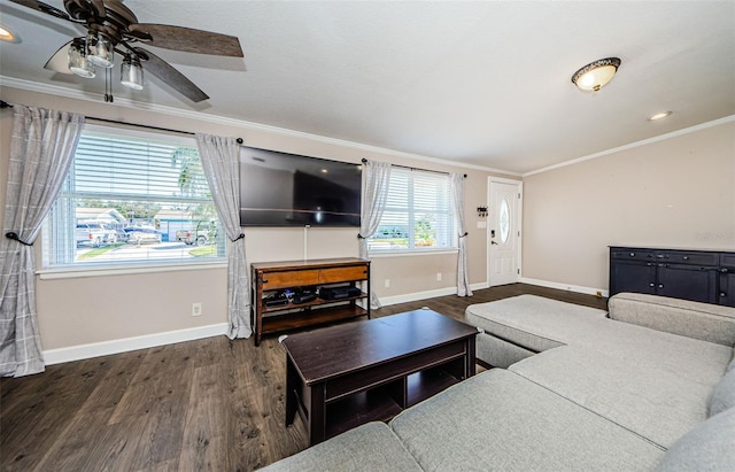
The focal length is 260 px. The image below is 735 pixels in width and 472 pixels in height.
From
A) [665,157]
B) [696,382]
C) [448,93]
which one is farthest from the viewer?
[665,157]

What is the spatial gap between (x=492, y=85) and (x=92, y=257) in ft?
12.7

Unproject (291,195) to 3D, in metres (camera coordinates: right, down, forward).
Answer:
(-0.90, -0.47, 3.06)

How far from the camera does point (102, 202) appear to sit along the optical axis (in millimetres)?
2402

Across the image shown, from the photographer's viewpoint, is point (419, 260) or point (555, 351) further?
point (419, 260)

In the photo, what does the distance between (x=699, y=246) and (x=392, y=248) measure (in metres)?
3.88

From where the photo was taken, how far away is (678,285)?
3.15 metres

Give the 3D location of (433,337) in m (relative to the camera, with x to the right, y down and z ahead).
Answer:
(0.41, 0.62, 1.59)

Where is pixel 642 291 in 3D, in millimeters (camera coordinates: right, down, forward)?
(3613, 724, 3414)

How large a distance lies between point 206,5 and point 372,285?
10.5 ft

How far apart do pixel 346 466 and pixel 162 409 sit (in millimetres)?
1593

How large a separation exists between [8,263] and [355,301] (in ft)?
10.1

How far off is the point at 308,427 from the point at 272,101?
2.58 metres

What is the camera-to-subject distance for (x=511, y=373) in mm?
1222

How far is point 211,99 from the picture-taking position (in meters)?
2.42

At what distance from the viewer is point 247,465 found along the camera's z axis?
126cm

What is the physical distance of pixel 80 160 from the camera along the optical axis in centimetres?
233

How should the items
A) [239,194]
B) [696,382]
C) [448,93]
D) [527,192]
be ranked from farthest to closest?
[527,192]
[239,194]
[448,93]
[696,382]

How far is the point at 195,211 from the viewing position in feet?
9.07

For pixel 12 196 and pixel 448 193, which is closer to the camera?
pixel 12 196

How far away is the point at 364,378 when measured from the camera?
1290 mm

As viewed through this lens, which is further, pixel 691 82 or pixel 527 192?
pixel 527 192

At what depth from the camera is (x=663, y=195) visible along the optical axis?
3.57 m
